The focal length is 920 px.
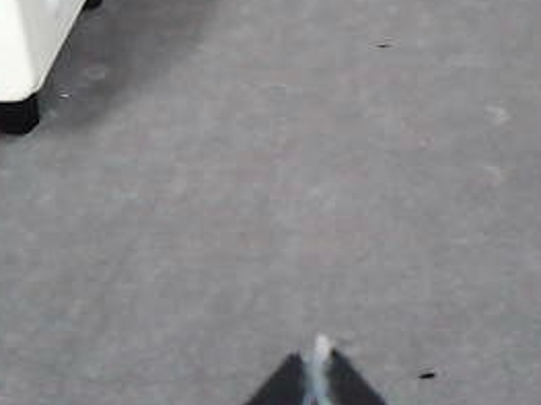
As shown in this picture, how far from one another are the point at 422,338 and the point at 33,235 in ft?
0.505

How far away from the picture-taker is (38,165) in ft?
1.314

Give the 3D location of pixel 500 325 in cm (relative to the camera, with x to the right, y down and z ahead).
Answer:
(7.7, 4.2, 30.8)

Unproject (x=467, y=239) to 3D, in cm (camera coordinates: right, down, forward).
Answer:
(7.5, 1.4, 34.8)

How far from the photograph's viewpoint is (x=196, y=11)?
53.7cm

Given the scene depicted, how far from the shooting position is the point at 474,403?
0.281m

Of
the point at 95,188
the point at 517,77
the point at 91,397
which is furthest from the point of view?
the point at 517,77

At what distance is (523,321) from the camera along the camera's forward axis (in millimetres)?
310

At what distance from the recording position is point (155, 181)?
389mm

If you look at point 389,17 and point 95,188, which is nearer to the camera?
point 95,188

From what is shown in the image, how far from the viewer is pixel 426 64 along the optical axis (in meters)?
0.473

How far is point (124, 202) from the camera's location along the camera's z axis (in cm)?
37.7

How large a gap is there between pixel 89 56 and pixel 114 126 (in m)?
0.077

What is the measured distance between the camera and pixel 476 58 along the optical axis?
0.475m

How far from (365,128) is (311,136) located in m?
0.025

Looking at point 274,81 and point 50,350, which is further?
point 274,81

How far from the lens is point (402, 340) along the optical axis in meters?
0.304

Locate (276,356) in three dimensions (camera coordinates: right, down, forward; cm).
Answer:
(0.2, 5.0, 30.0)

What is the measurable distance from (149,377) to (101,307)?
39 millimetres

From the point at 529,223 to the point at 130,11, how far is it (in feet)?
0.931

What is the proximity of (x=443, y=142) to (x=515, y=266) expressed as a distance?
90mm

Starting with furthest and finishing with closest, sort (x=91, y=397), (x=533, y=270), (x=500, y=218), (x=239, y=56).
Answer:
(x=239, y=56) → (x=500, y=218) → (x=533, y=270) → (x=91, y=397)
